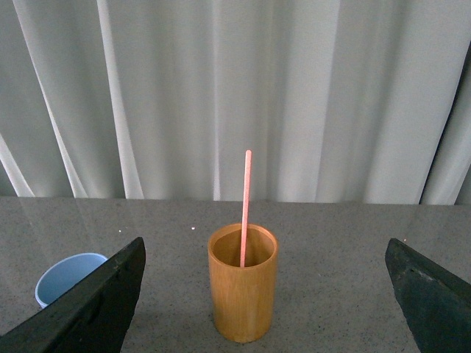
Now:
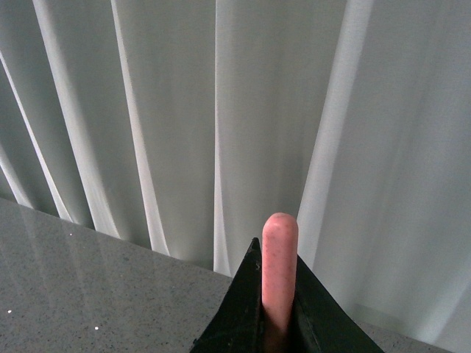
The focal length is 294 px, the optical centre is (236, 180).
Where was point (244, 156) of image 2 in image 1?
[66, 91]
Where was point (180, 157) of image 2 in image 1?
[19, 102]
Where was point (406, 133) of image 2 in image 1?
[162, 63]
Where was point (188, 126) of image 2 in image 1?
[19, 76]
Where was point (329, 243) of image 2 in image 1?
[140, 146]
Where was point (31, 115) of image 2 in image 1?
out of view
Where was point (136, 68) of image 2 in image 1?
out of view
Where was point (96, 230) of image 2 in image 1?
out of view
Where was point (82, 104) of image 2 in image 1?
out of view
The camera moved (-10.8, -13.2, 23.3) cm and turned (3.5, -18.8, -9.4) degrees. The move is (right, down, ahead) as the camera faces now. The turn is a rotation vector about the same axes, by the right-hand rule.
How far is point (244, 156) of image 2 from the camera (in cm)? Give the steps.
Match in image 1: (66, 91)
Lens distortion: small
Corrected for the turn = (66, 91) rotated by (-3.5, 18.8, 9.4) degrees = (192, 103)
Disparity in y = 103 - 156 = -53 px
Pixels from centre = 103 - 180 = -77 px
Depth = (focal length × move down - pixels from centre × move ahead) / disparity = (294 × (-13.2) - (-77) × 23.3) / (-53) = (-3880.8 - (-1794.1)) / (-53) = -2086.7 / (-53) = 39.4 cm
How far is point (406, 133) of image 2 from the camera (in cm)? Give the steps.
Match in image 1: (162, 63)
Lens distortion: small
Corrected for the turn = (162, 63) rotated by (-3.5, 18.8, 9.4) degrees = (278, 83)
Disparity in x = 278 - 406 = -128 px
Pixels from centre = 278 - 236 = 42 px
Depth = (focal length × move right - pixels from centre × move ahead) / disparity = (294 × (-10.8) - 42 × 23.3) / (-128) = (-3175.2 - 978.6) / (-128) = -4153.8 / (-128) = 32.5 cm
